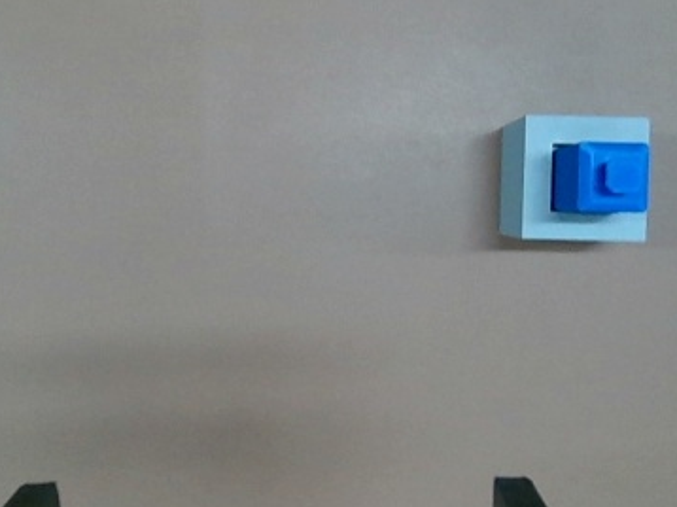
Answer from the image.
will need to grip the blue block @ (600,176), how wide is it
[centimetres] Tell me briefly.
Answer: The blue block @ (600,176) measures 5 centimetres across.
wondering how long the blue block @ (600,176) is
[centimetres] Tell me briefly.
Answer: Physically, the blue block @ (600,176) is about 6 centimetres in length.
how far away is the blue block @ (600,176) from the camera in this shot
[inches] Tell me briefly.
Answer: The estimated depth of the blue block @ (600,176) from the camera is 18 inches.
